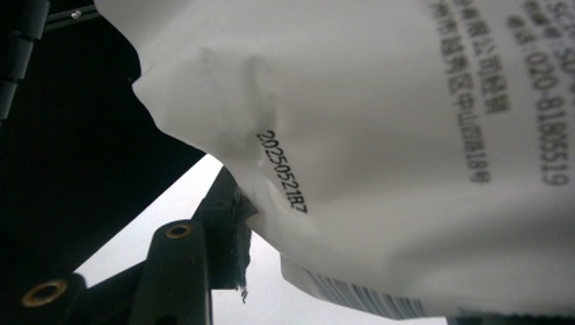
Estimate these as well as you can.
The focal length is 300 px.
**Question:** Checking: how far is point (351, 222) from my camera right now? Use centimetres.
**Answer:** In this image, the depth of point (351, 222) is roughly 6.7 cm.

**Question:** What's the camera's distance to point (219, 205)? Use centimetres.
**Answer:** The depth at point (219, 205) is 8.4 cm.

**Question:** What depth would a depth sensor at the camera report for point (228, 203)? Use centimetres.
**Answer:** The z-distance from the camera to point (228, 203) is 8.4 cm.

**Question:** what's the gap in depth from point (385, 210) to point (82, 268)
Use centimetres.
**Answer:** The distance from the camera to point (82, 268) exceeds that to point (385, 210) by 29.0 cm.

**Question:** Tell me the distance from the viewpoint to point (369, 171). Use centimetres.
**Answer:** The depth of point (369, 171) is 6.0 cm.

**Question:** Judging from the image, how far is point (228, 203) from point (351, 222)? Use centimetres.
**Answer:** Point (351, 222) lies at a distance from point (228, 203) of about 3.6 cm.

